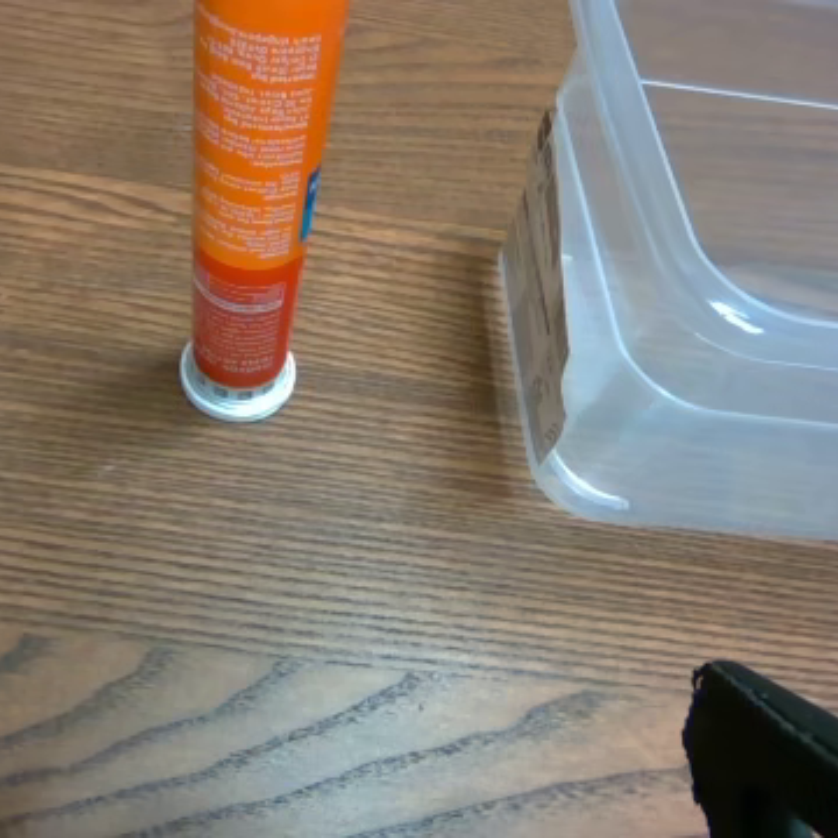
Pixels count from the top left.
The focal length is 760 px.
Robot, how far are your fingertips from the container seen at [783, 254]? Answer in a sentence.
The Euclidean distance from the gripper fingertips to the container seen at [783, 254] is 29.3 cm.

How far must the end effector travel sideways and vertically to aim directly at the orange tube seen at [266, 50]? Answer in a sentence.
The alignment correction needed for the orange tube in the tool frame is 0.9 cm to the left and 7.3 cm up.

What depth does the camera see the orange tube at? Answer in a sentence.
Looking through the camera, the orange tube is about 12.5 cm away.

